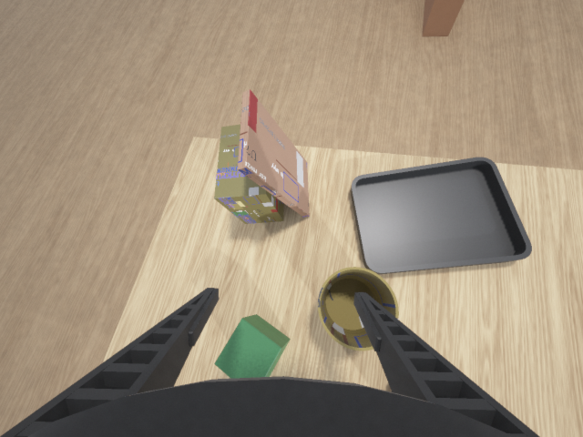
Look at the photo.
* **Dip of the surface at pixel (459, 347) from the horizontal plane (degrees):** 0 deg
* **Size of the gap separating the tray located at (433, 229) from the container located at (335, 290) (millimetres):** 10 mm
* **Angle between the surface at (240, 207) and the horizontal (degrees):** 90 deg
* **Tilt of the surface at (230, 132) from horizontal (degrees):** 0 deg
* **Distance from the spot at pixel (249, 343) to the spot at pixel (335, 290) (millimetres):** 82 mm
